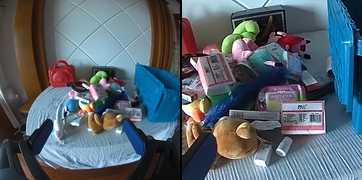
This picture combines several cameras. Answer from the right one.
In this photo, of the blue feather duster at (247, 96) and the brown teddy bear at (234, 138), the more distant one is the blue feather duster.
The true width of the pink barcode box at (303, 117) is 0.115 m.
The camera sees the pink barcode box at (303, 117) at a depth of 0.513 m.
